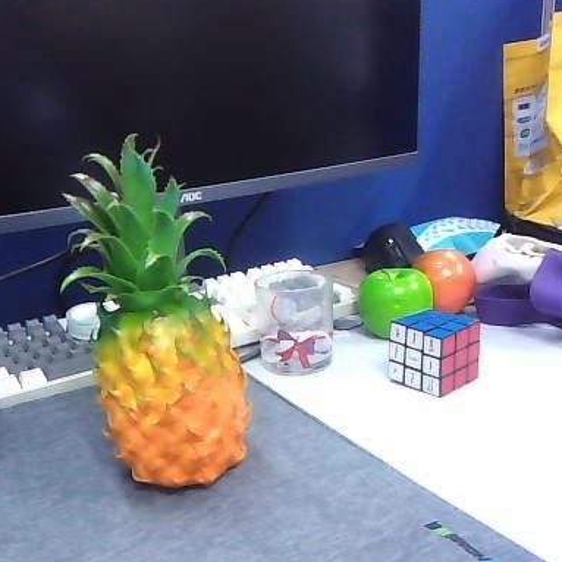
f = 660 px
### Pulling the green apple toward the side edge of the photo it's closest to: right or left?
Right.

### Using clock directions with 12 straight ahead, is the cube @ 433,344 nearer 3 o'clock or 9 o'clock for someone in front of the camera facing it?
9 o'clock.

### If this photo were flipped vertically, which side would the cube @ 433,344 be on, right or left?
Right.

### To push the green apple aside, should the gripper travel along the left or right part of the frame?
Right.

